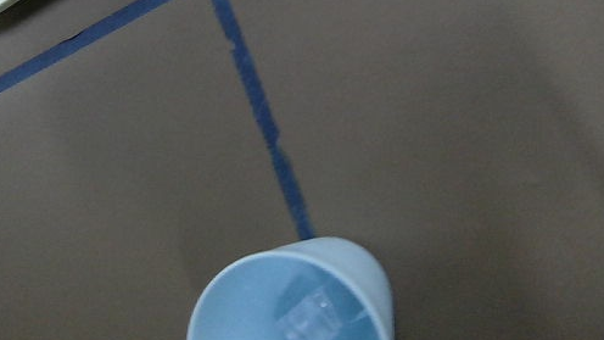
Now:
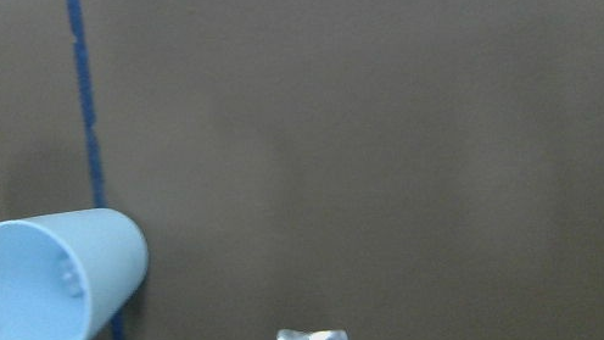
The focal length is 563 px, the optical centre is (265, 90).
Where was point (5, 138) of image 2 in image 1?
[171, 185]
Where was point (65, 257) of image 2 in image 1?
[288, 313]
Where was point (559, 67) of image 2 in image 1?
out of view
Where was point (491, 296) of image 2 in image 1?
out of view
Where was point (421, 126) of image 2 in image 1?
out of view
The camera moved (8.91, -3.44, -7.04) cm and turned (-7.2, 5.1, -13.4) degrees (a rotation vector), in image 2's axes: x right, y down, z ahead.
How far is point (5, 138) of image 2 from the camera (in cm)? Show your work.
In image 1: (171, 185)
Lens distortion: small
Corrected for the turn = (171, 185) rotated by (7.2, -5.1, 13.4) degrees = (109, 85)
Parallax in x = 109 - 5 = 104 px
Pixels from centre = 109 - 265 = -156 px
Depth = (focal length * move right - pixels from centre * move ahead) / parallax = (563 * 8.91 - (-156) * (-7.04)) / 104 = (5016.33 - 1098.24) / 104 = 3918.09 / 104 = 37.7 cm
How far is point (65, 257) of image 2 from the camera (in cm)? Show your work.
In image 1: (288, 313)
Lens distortion: small
Corrected for the turn = (288, 313) rotated by (7.2, -5.1, 13.4) degrees = (196, 230)
Parallax in x = 196 - 65 = 131 px
Pixels from centre = 196 - 265 = -69 px
Depth = (focal length * move right - pixels from centre * move ahead) / parallax = (563 * 8.91 - (-69) * (-7.04)) / 131 = (5016.33 - 485.76) / 131 = 4530.57 / 131 = 34.6 cm
